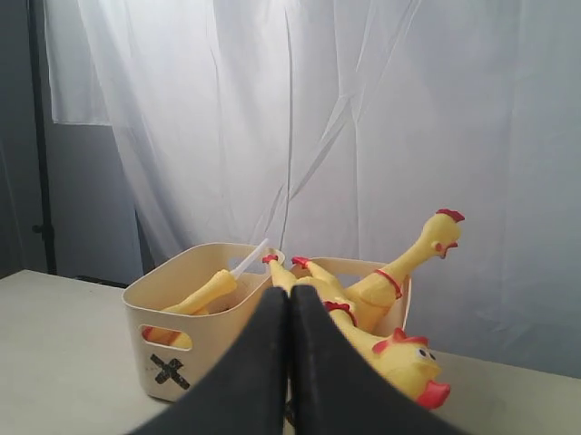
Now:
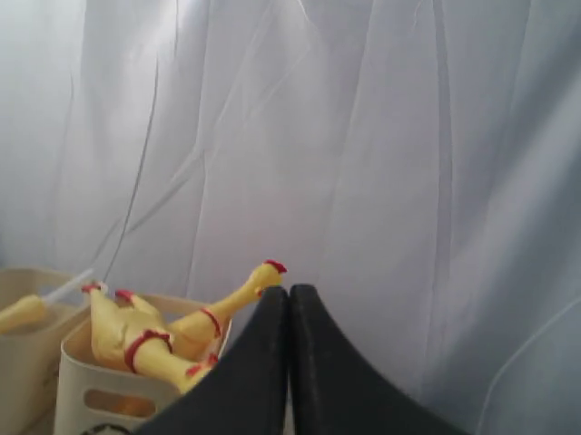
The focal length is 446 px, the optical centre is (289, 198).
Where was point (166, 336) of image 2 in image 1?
[346, 306]
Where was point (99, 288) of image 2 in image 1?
[276, 258]
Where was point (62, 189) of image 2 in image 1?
[227, 166]
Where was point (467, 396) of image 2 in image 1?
out of view
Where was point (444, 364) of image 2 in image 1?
out of view
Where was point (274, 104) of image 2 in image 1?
[421, 27]
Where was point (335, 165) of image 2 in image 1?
[509, 81]
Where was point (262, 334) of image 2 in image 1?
on the gripper
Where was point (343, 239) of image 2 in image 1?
[532, 168]
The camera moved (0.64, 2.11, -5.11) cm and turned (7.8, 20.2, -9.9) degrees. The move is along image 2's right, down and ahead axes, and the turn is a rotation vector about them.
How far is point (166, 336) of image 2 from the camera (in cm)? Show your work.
Same point in image 1: (346, 306)
Lens distortion: small
With the camera's turn undone = (346, 306) rotated by (-7.8, -20.2, 9.9) degrees = (159, 372)
Disparity in y = 372 - 336 = 36 px
Pixels from centre = 372 - 198 = 174 px
Depth = (focal length · move down - pixels from centre · move ahead) / disparity = (446 · 2.11 - 174 · (-5.11)) / 36 = (941.06 - (-889.14)) / 36 = 1830.2 / 36 = 50.8 cm
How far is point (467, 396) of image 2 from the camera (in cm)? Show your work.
Same point in image 1: out of view, so can't triangulate
Estimated depth ≈ 83.2 cm
